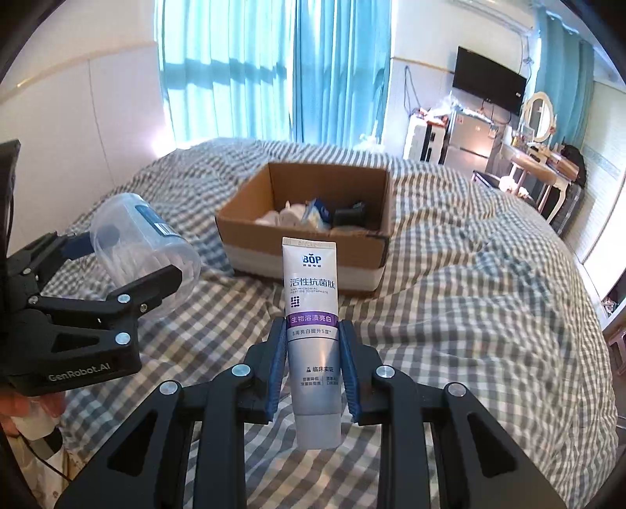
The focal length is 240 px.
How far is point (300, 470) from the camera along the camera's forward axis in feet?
0.421

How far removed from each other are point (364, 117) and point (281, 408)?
2494mm

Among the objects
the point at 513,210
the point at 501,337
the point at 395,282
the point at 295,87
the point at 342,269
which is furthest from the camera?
the point at 295,87

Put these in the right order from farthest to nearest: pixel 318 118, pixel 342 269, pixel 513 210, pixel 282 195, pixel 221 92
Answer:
1. pixel 318 118
2. pixel 221 92
3. pixel 513 210
4. pixel 282 195
5. pixel 342 269

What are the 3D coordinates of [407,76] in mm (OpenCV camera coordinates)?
(850, -1673, 1554)

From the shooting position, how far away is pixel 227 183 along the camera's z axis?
50.1cm

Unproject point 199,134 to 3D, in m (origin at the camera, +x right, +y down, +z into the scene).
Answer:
(-0.631, -0.713, 1.101)

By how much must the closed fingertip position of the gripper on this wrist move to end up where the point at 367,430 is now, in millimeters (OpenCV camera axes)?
(39, 87, 15)

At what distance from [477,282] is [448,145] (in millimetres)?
1797

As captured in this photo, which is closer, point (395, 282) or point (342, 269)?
point (342, 269)

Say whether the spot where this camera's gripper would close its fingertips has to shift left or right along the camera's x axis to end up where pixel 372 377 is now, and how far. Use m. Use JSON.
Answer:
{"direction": "right", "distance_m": 0.019}

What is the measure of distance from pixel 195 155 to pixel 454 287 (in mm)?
670

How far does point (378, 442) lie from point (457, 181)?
2.208ft

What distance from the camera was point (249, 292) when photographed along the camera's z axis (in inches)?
12.73

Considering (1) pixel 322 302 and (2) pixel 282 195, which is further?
(2) pixel 282 195

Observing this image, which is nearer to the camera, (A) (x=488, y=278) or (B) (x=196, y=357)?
(B) (x=196, y=357)

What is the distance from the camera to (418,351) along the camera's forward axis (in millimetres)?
221

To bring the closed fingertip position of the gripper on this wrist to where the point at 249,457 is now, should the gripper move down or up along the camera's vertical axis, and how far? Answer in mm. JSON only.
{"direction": "down", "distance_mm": 119}

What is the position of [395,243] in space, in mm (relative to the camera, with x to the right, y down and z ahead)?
(144, -34, 403)

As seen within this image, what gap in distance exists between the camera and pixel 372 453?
12.5cm

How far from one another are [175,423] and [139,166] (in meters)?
1.018

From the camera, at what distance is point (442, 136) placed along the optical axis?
4.915 ft

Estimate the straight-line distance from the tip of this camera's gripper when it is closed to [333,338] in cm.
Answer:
2.2

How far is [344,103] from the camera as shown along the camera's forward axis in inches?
78.04

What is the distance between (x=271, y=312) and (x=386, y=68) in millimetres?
2397

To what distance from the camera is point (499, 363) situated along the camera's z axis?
16.7 cm

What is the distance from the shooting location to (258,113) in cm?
155.1
